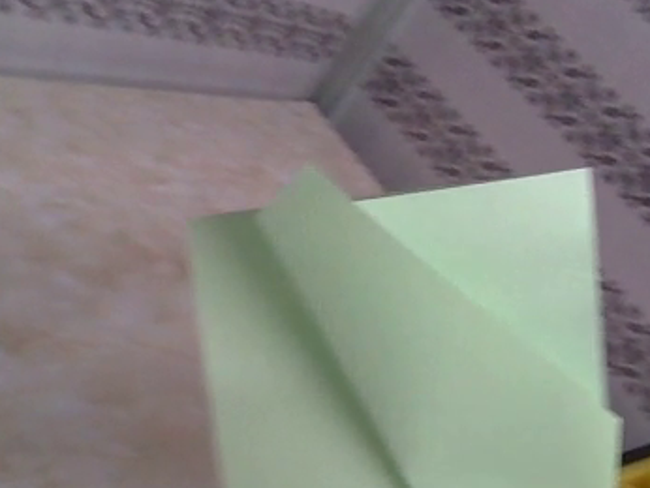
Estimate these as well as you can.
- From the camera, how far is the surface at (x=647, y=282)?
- ~29.2 inches
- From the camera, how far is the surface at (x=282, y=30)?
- ~33.1 inches
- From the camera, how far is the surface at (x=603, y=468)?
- ~7.0 inches
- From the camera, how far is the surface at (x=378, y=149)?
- ~36.9 inches
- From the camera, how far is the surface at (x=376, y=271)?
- ~6.3 inches
